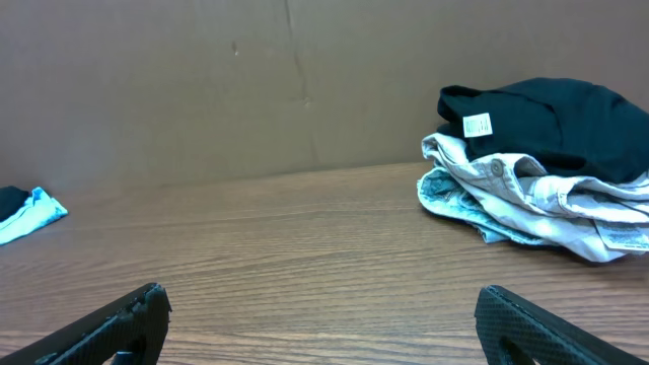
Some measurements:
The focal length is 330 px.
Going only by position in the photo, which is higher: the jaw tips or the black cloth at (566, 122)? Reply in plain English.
The black cloth at (566, 122) is higher in the photo.
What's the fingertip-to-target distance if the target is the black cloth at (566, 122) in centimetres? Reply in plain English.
Roughly 43.2 centimetres.
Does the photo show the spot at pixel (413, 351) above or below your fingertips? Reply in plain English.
The spot at pixel (413, 351) appears below the fingertips in the photo.
